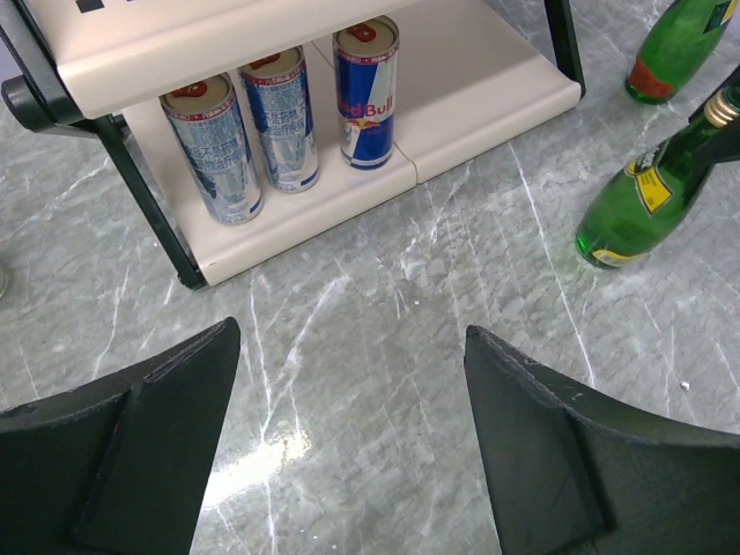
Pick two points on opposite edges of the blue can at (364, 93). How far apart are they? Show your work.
True size ≈ 4.9 cm
Edges: (337, 93), (394, 93)
Size in pixels = 394 - 337 = 57 px
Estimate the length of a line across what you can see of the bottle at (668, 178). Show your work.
True size ≈ 5.2 cm
Edges: (644, 154), (693, 203)
Size in pixels = sqrt((693 - 644)^2 + (203 - 154)^2) = 69 px
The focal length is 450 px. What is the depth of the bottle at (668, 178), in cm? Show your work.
Distance = focal length * true size / size in pixels = 450 * 5.2 / 69 = 33.9 cm
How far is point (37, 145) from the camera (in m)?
0.489
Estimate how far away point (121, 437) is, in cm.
8.1
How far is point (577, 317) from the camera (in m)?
0.417
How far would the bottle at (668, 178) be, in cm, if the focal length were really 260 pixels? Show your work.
Distance = focal length * true size / size in pixels = 260 * 5.2 / 69 = 19.6 cm
